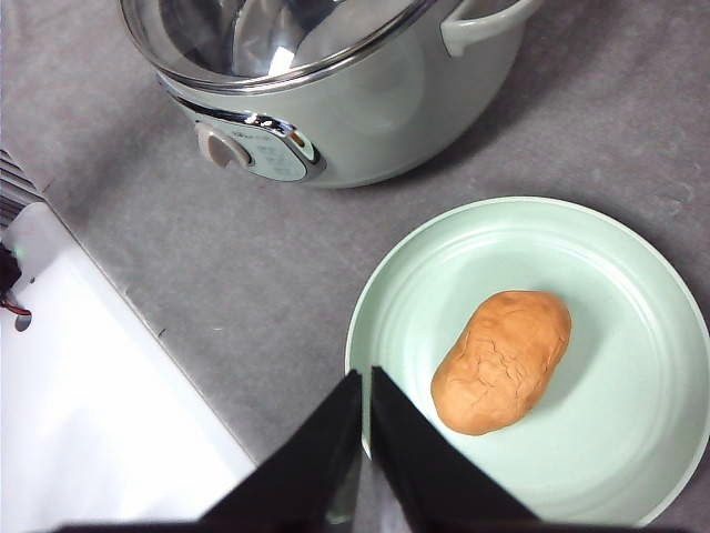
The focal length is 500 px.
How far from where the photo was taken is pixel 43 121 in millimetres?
526

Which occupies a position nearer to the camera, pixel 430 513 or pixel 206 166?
pixel 430 513

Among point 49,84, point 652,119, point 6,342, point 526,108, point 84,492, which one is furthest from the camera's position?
point 49,84

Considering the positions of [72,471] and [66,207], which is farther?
[66,207]

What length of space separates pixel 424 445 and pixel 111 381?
385mm

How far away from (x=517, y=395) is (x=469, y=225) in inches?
4.56

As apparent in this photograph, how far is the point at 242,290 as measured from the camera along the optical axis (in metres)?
0.388

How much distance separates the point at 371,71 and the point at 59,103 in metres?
0.426

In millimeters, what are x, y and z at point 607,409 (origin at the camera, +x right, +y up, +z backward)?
(135, -80, -282)

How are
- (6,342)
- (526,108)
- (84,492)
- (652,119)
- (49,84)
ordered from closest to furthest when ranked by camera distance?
(652,119)
(526,108)
(84,492)
(6,342)
(49,84)

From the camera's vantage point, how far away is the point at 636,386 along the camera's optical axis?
0.918 ft

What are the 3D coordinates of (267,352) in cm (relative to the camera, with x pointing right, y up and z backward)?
(-7.1, -6.4, -36.6)

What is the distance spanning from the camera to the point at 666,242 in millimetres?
301

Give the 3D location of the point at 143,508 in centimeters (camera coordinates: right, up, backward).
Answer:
(-15.8, -17.4, -36.1)

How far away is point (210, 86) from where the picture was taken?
0.902 ft

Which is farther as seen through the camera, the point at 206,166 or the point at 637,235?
the point at 206,166

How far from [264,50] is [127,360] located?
269mm

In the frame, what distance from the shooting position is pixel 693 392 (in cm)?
26.0

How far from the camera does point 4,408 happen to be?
431 millimetres

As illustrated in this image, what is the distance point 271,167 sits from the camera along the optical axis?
324mm

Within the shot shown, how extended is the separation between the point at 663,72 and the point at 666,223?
0.105 metres

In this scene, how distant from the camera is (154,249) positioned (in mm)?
429

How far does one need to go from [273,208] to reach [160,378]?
0.518ft
